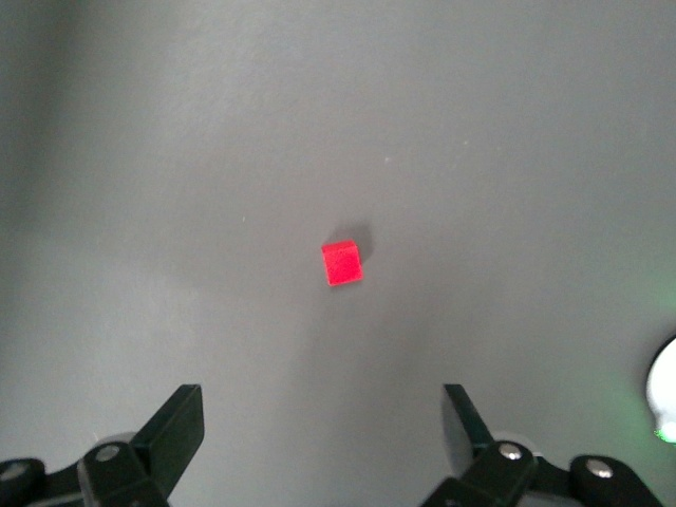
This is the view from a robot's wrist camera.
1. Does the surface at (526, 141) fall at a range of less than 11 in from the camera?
No
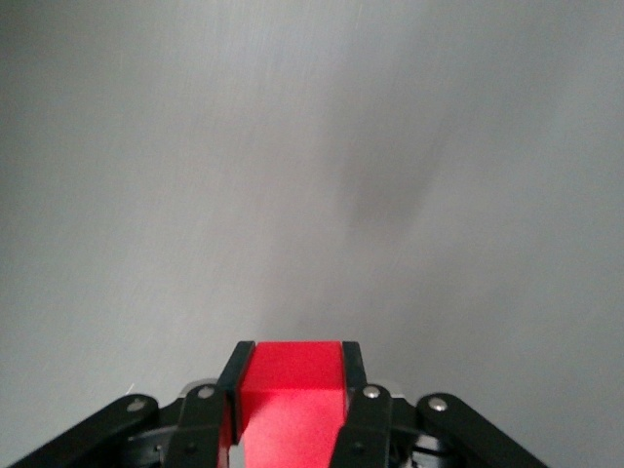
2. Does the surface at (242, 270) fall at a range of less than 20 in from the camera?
Yes
